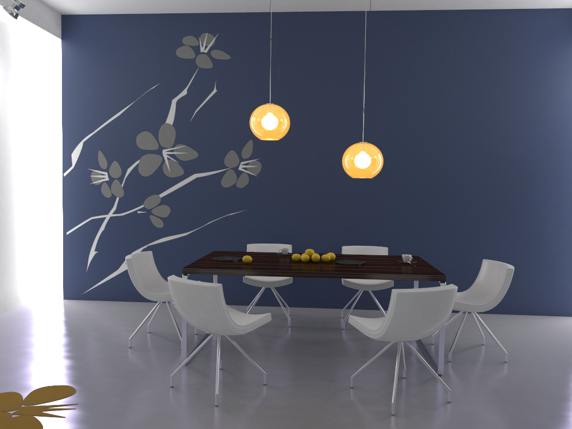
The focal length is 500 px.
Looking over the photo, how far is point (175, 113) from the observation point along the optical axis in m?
5.97

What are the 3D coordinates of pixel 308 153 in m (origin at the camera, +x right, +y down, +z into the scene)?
(0.26, -0.72, 5.87)

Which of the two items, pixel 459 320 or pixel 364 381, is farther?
pixel 459 320

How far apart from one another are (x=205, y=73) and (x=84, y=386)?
3809 mm

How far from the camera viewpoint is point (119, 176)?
6.07m

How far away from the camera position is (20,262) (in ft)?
19.1

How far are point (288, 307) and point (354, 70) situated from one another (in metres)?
2.84

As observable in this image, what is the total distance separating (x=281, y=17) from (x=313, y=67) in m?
0.70

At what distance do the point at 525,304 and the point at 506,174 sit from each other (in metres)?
1.53

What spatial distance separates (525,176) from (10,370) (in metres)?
5.47

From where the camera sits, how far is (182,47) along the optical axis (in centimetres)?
593

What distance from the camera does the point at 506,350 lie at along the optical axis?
4.46 m

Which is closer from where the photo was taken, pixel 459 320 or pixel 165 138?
pixel 459 320

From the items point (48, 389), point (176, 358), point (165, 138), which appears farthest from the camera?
point (165, 138)

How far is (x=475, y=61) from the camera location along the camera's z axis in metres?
5.67

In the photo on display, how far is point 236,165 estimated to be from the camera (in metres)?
5.95

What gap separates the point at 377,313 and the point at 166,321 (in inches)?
93.3

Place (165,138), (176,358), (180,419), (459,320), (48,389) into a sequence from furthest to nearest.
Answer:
(165,138) → (459,320) → (176,358) → (48,389) → (180,419)

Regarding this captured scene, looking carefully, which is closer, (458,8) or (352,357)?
(352,357)

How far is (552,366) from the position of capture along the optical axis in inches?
160

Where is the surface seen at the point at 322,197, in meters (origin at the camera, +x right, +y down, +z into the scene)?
(0.43, -0.20, 5.88)

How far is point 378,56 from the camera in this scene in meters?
5.75

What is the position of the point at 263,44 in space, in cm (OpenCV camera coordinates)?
(-27, -200, 585)
